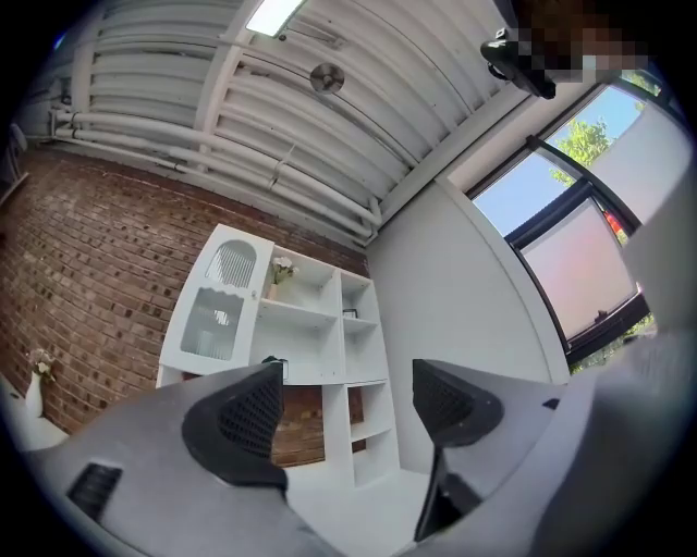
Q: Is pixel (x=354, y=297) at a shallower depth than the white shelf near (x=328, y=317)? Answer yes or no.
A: No
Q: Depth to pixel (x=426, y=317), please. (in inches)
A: 44.2
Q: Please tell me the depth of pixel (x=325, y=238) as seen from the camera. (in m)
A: 1.681
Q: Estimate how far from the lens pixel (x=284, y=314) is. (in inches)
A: 31.3
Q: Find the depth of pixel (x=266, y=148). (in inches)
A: 45.9
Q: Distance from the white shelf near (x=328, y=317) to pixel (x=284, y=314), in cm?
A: 22.7
